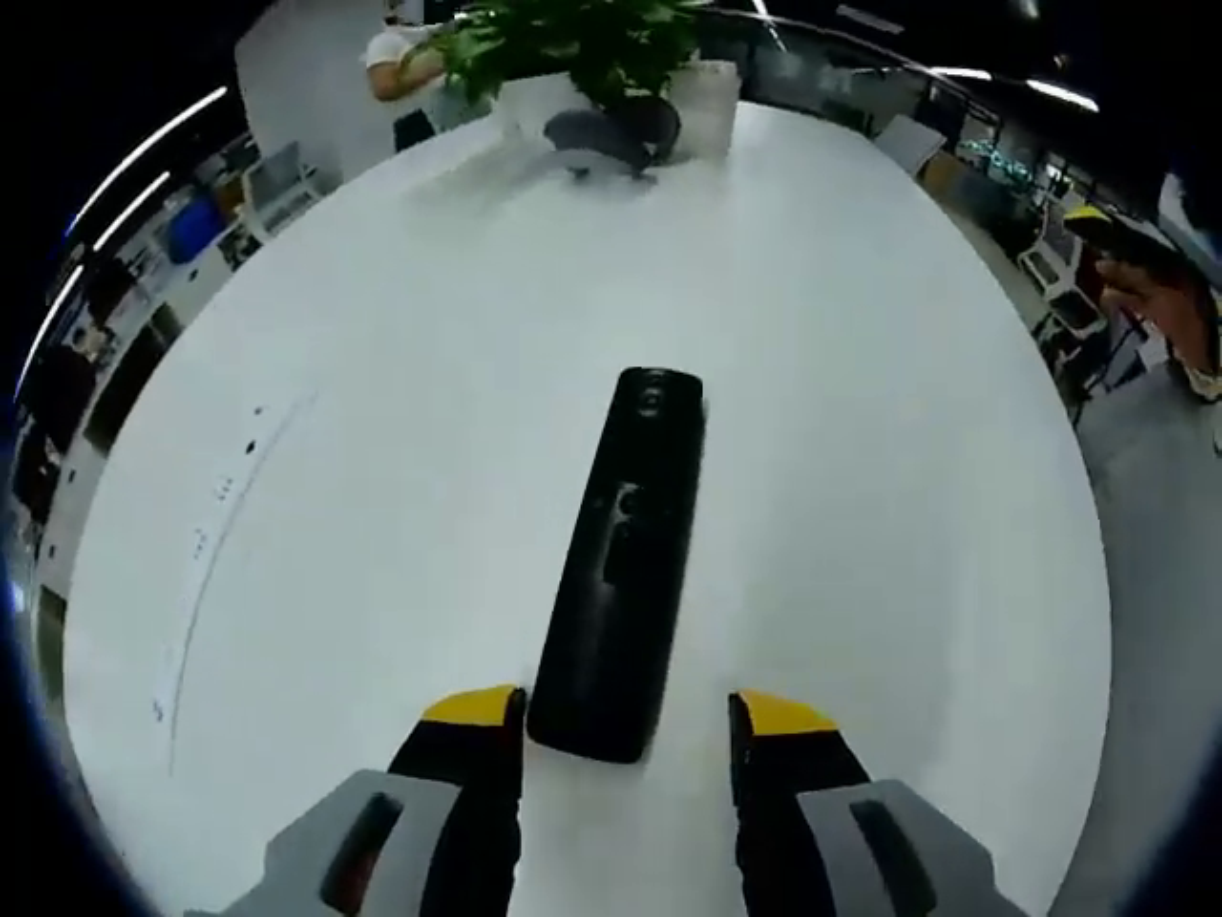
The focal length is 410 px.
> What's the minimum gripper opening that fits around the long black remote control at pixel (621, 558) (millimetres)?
41
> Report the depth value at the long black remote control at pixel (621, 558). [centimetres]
13.5
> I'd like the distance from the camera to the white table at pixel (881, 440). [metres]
0.179
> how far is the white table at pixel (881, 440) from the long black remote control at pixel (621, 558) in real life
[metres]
0.149
